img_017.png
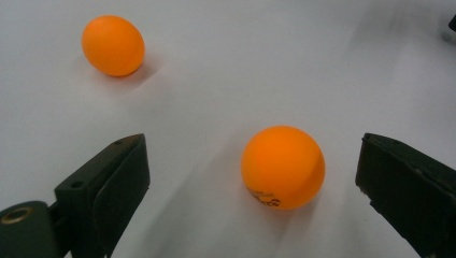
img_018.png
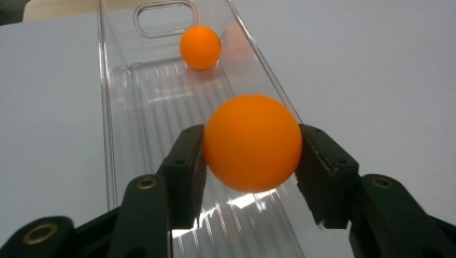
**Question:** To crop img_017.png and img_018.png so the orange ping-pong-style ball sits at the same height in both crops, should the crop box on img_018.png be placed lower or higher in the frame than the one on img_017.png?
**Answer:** higher

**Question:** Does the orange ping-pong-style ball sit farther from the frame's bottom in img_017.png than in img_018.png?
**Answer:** no

